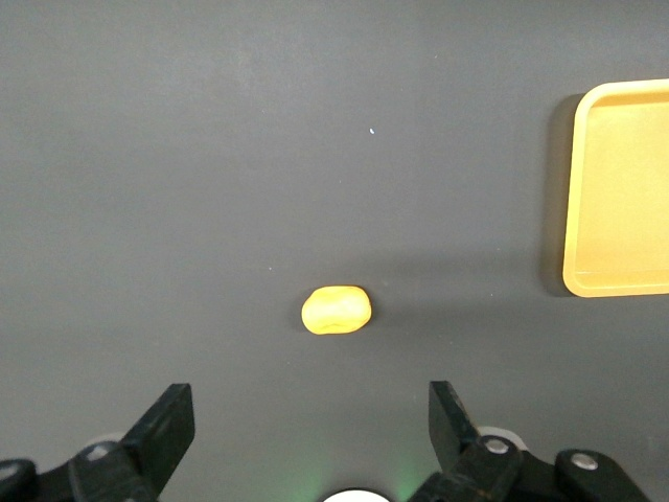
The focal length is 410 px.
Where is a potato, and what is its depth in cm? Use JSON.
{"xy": [336, 311], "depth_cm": 51.4}
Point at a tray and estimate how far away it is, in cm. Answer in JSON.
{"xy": [584, 209], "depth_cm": 52.4}
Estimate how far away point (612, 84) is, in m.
0.467
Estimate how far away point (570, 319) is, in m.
0.568
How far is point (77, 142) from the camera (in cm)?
52.1
